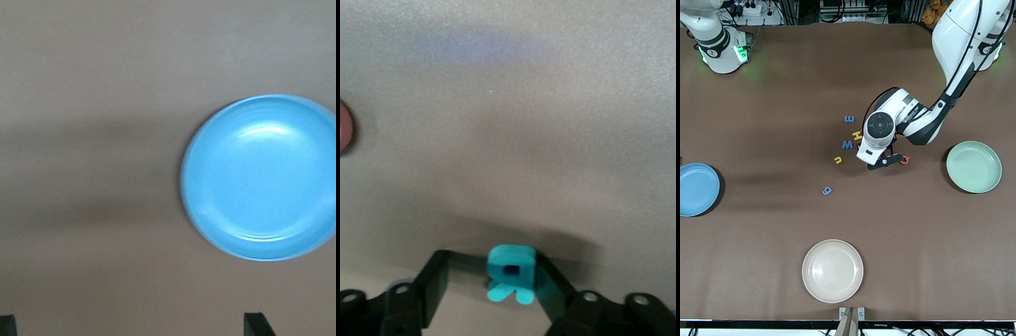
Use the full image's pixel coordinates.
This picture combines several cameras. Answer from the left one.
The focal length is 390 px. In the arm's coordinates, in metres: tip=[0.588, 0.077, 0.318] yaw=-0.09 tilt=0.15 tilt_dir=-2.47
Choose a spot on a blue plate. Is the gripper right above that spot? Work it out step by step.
Blue plate: at (271, 177)
Where the gripper would land: (173, 170)
Error right in the picture ≈ 0.117 m
Error up in the picture ≈ -0.007 m
Picture right, in the arm's axes = (cos(yaw), sin(yaw)) = (cos(-0.09), sin(-0.09)) = (0.996, -0.090)
Picture up, in the arm's axes = (-sin(yaw), cos(yaw)) = (0.090, 0.996)
Move = error right × picture right + error up × picture up = 0.117 × (0.996, -0.090) + (-0.007) × (0.090, 0.996) = (0.116, -0.018) m
Goal = tip + move = (0.588, 0.077) + (0.116, -0.018) = (0.704, 0.059) m
Distance to move = √(0.116² + (-0.018)²) = 0.117 m
Lined up (within 0.02 m)? 0.117 ≥ 0.02, so no
